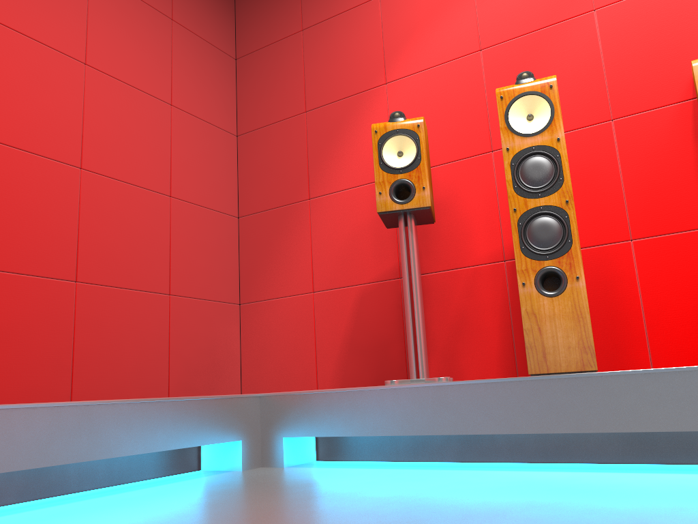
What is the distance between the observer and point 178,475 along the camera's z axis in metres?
2.00

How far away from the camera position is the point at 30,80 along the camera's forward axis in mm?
2483

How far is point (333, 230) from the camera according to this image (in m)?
3.08

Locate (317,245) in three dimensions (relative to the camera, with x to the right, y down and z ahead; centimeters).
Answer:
(-16, -8, 312)

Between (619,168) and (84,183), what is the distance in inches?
87.9

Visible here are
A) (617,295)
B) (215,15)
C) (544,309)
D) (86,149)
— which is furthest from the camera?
(215,15)

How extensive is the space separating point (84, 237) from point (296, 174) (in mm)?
1151

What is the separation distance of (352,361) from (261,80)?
1733mm

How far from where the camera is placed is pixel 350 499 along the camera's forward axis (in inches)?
53.6

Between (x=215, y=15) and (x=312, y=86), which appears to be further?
(x=215, y=15)

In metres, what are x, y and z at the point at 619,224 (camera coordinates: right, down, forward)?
(1.05, -0.14, 2.36)

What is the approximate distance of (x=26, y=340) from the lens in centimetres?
230

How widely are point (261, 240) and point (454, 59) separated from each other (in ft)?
4.51

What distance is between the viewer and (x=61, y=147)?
2556 mm

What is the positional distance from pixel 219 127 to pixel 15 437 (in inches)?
91.9

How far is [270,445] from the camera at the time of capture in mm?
2111

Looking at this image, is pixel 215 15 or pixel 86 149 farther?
pixel 215 15

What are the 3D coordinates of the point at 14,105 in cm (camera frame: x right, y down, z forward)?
(-133, -62, 241)

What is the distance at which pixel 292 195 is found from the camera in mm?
3263

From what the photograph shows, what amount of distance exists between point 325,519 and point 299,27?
2918 millimetres

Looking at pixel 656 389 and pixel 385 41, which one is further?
pixel 385 41

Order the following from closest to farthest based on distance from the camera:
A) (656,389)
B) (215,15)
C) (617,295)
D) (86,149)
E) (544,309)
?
(656,389)
(544,309)
(617,295)
(86,149)
(215,15)

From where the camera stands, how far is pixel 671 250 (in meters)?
2.25
